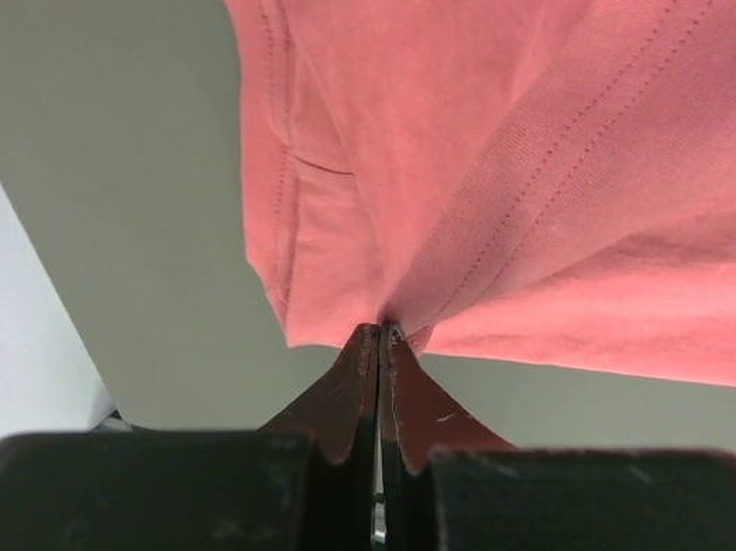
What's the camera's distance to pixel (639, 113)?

The camera sees pixel (639, 113) at a depth of 0.157 m.

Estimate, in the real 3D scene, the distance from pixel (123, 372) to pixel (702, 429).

The distance separating pixel (123, 372) and pixel (702, 429) is roughly 0.364 m.

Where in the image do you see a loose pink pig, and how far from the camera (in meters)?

This image doesn't seem to have a loose pink pig in it.

